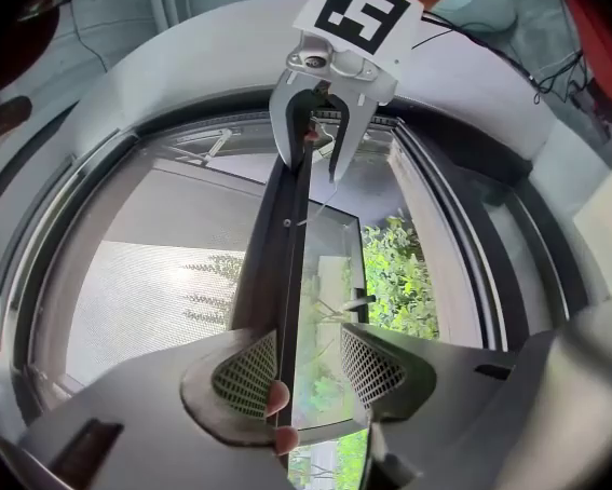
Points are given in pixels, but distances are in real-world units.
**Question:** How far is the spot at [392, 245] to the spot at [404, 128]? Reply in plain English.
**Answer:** Looks like 384 mm.

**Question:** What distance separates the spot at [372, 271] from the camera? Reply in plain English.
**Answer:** 582 mm or so.

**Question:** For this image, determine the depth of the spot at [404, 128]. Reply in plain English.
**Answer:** Estimated at 279 mm.

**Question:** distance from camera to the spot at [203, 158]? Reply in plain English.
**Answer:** 422 mm from the camera.

